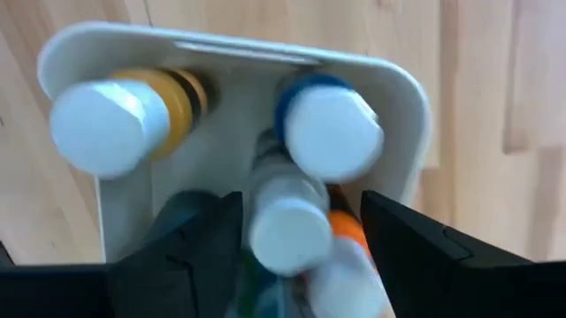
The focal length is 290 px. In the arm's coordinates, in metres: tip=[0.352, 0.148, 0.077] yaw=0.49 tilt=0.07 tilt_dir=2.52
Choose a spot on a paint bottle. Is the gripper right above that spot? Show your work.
Paint bottle: at (126, 116)
Spot straight below the gripper: (309, 205)
Offset right in the image ≈ -0.054 m
Offset up in the image ≈ 0.037 m
Image right, in the arm's axes = (cos(yaw), sin(yaw)) = (cos(0.49), sin(0.49)) = (0.882, 0.471)
Image up, in the arm's axes = (-sin(yaw), cos(yaw)) = (-0.471, 0.882)
Move = offset right * image right + offset up * image up = -0.054 * (0.882, 0.471) + 0.037 * (-0.471, 0.882) = (-0.065, 0.007) m
Goal = tip + move = (0.352, 0.148) + (-0.065, 0.007) = (0.287, 0.155) m
Distance to move = sqrt((-0.065)^2 + 0.007^2) = 0.065 m
Lined up (within 0.02 m)? 0.065 >= 0.02, so no
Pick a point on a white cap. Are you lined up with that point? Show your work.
White cap: at (109, 123)
Spot straight below the gripper: (309, 205)
Offset right in the image ≈ -0.058 m
Offset up in the image ≈ 0.036 m
Image right, in the arm's axes = (cos(yaw), sin(yaw)) = (cos(0.49), sin(0.49)) = (0.882, 0.471)
Image up, in the arm's axes = (-sin(yaw), cos(yaw)) = (-0.471, 0.882)
Move = offset right * image right + offset up * image up = -0.058 * (0.882, 0.471) + 0.036 * (-0.471, 0.882) = (-0.068, 0.004) m
Goal = tip + move = (0.352, 0.148) + (-0.068, 0.004) = (0.284, 0.152) m
Distance to move = sqrt((-0.068)^2 + 0.004^2) = 0.068 m
Lined up (within 0.02 m)? 0.068 >= 0.02, so no
